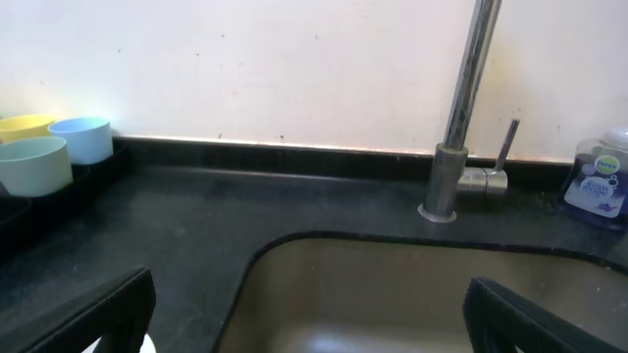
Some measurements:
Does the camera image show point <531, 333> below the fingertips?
Yes.
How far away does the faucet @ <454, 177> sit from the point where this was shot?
I'd say 38 centimeters.
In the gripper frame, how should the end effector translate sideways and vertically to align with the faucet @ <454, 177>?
Move 16 centimeters right and 10 centimeters down.
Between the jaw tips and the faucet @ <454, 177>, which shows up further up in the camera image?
The faucet @ <454, 177> is further up in the camera image.
